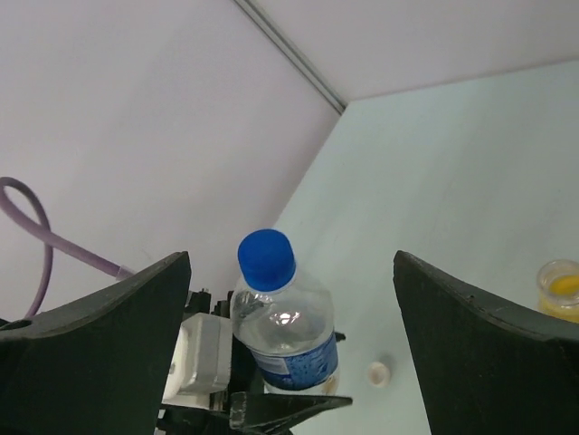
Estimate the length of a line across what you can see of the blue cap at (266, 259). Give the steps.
Actual size: about 2.9 cm
Endpoints: (240, 267), (292, 253)
Size in the image = sqrt((292 - 240)^2 + (267 - 253)^2) = 54 px
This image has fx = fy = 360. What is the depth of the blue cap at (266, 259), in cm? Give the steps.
Distance = focal length * actual size / size in the image = 360 * 2.9 / 54 = 19.3 cm
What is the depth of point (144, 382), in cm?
10.4
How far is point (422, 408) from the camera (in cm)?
42.5
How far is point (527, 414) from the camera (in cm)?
6.7
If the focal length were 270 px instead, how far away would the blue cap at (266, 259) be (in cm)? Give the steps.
Distance = focal length * actual size / size in the image = 270 * 2.9 / 54 = 14.5 cm
